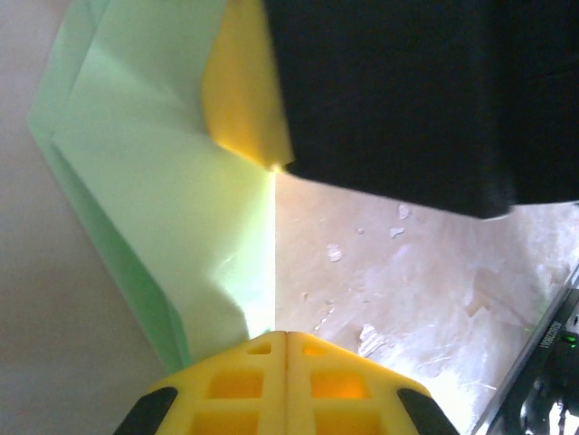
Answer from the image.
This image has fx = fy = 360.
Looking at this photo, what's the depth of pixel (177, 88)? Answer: 91 mm
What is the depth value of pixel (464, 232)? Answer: 197 mm
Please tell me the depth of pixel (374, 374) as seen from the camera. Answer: 69 mm
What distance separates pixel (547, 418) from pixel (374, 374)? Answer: 292 mm
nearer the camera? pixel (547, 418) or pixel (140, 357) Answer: pixel (140, 357)
